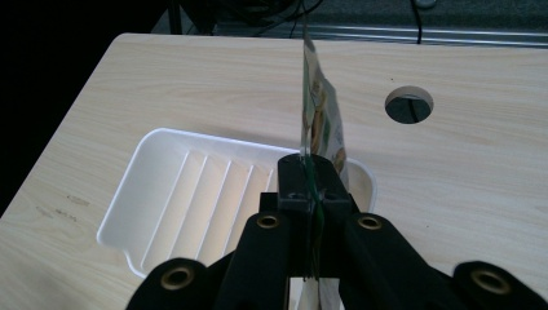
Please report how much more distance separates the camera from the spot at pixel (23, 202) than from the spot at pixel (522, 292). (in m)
0.402m
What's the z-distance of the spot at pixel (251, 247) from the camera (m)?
0.062m
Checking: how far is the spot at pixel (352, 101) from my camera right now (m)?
0.335m
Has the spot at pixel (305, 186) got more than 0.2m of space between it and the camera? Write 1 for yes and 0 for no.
0
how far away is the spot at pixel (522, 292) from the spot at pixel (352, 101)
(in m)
0.302m
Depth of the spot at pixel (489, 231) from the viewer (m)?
0.243m
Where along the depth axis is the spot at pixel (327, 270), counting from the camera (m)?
0.078m
